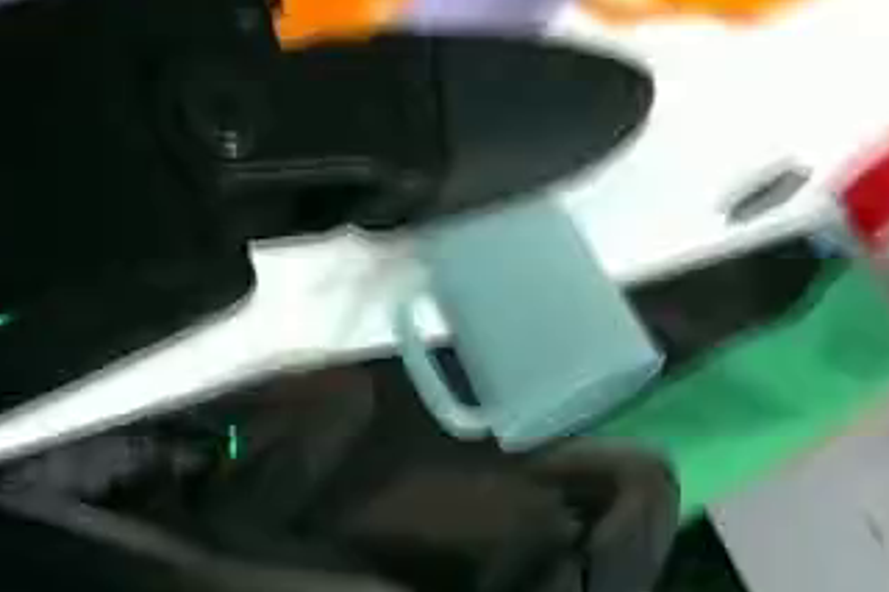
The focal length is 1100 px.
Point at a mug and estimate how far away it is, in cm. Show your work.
Position in the image: (554, 348)
Endpoints: (414, 387), (602, 268)
Size in the image = sqrt((602 - 414)**2 + (387 - 268)**2) = 222 px
Real size ~ 9.3 cm
Depth = focal length * real size / size in the image = 1100 * 9.3 / 222 = 46.1 cm
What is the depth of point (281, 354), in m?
0.53
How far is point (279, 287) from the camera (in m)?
0.46
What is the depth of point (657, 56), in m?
0.41
